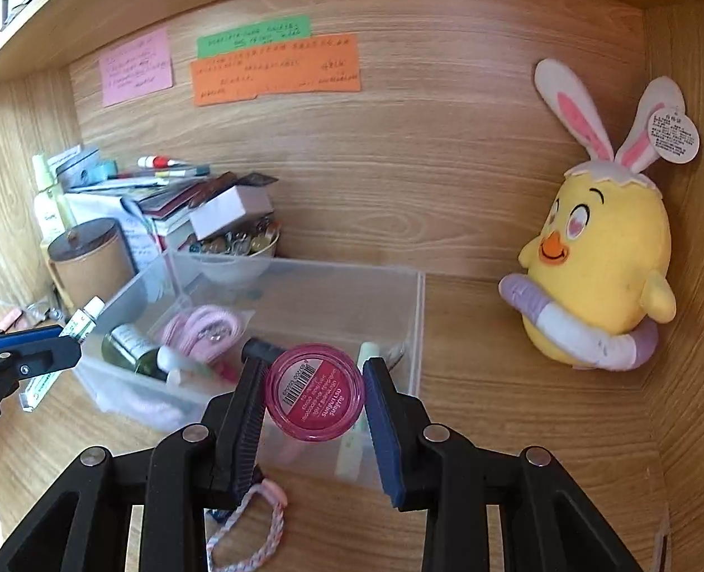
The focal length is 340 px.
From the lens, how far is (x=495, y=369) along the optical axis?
28.3 centimetres

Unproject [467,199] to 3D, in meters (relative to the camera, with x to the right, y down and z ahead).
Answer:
(0.127, -0.093, 0.353)

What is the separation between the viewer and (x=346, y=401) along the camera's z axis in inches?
4.86

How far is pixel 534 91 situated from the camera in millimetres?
270

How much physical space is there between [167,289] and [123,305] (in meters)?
0.066

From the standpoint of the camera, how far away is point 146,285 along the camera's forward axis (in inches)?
11.38

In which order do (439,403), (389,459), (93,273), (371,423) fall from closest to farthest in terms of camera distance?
(389,459) < (371,423) < (439,403) < (93,273)

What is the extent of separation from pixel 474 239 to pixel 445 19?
241 millimetres

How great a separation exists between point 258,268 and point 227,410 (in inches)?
9.14

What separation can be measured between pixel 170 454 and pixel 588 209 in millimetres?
289

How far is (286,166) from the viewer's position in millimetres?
382

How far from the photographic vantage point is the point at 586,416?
22.8 cm

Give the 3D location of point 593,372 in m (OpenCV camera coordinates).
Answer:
(0.234, 0.081, 0.264)

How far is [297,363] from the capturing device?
0.128 m

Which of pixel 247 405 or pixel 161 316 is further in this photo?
pixel 161 316

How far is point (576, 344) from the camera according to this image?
0.677 ft

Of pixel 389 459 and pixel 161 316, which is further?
pixel 161 316
